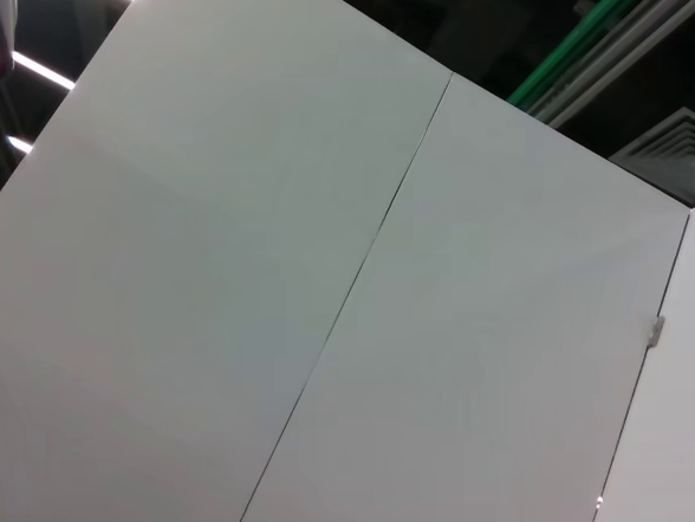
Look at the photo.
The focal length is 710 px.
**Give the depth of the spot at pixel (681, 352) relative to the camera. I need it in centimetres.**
90.2

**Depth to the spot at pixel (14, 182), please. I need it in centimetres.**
79.3

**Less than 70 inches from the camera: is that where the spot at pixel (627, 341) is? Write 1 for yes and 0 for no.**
1

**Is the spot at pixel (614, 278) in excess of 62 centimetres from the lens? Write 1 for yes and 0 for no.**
1

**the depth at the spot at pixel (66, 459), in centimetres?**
74.0

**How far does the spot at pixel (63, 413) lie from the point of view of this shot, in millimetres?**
749

